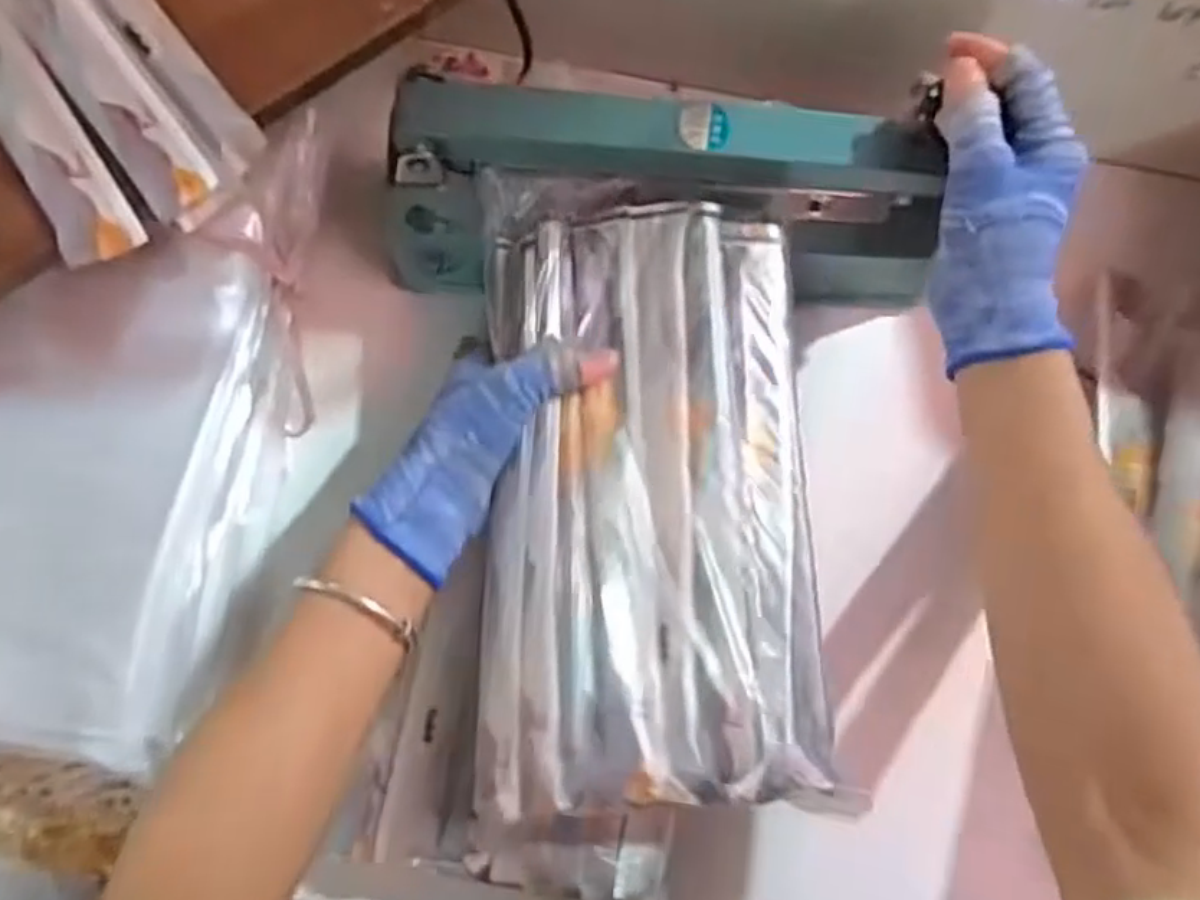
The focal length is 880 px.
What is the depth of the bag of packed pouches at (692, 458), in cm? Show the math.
Endpoints: (636, 187), (636, 805)
Physical size ≈ 28.4 cm
Size in pixels = 805 − 187 = 618 px
Distance from the camera = focal length × physical size ÷ size in pixels = 880 × 28.4 ÷ 618 = 40.4 cm
